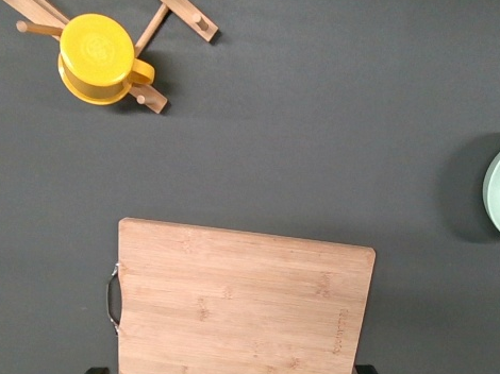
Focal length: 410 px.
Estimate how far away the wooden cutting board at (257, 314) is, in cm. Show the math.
Actual size ≈ 32.3 cm
Edges: (123, 298), (360, 328)
Size in pixels = √((360 − 123)² + (328 − 298)²) = 239 px
Depth = focal length × actual size ÷ size in pixels = 410 × 32.3 ÷ 239 = 55.4 cm
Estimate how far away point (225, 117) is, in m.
0.497
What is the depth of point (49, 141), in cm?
52.0
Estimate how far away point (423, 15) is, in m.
0.452
